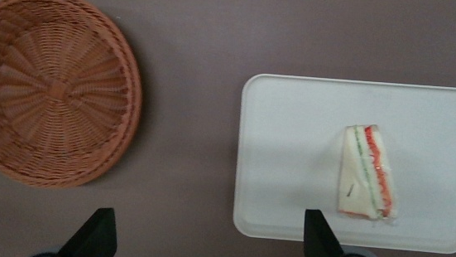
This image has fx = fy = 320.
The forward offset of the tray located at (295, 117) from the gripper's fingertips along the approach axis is 13.6 inches.
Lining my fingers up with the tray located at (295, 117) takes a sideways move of 4.3 inches right.
